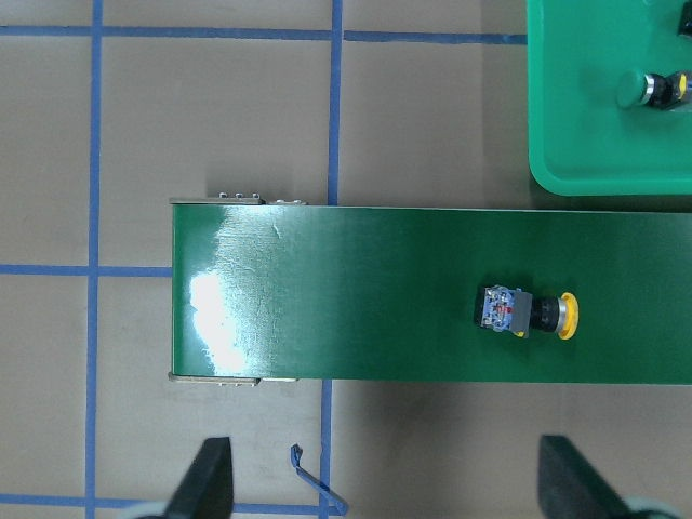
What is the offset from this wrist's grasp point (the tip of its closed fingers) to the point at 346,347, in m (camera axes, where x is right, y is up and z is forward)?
(-0.015, -0.018, 0.270)

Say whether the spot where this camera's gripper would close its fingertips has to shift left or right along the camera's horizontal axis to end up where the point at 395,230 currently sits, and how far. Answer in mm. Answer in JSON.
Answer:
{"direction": "right", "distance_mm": 26}

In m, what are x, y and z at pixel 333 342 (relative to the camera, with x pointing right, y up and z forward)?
(-0.015, -0.072, 0.430)

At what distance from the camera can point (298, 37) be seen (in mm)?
496

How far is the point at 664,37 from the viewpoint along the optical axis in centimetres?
49.0

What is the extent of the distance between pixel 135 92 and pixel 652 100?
1.633 feet

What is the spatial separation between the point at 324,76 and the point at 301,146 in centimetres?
7.3

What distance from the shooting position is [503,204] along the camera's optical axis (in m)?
0.497

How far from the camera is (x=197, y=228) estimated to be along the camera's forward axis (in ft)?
1.408

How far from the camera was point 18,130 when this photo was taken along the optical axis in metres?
0.501

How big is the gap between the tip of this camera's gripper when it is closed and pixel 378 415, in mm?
357

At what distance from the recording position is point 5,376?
0.507 metres

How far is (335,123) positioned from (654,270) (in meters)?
0.318

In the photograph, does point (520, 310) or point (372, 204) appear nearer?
point (520, 310)

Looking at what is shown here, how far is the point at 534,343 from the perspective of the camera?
1.405ft

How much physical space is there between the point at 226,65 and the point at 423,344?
332 millimetres

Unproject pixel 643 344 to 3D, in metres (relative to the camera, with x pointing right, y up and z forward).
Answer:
(0.251, -0.073, 0.428)

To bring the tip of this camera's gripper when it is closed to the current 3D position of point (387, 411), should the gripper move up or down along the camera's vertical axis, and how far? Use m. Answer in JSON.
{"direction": "down", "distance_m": 0.095}

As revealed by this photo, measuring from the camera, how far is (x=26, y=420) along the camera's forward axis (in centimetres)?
50.8

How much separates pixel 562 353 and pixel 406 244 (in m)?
0.163

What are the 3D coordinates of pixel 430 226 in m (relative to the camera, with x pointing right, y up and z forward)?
(0.068, 0.027, 0.425)

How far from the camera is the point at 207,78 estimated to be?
498mm

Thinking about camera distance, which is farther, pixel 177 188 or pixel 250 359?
pixel 177 188

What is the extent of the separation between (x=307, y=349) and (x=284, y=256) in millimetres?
83

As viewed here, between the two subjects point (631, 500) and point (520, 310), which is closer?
point (520, 310)
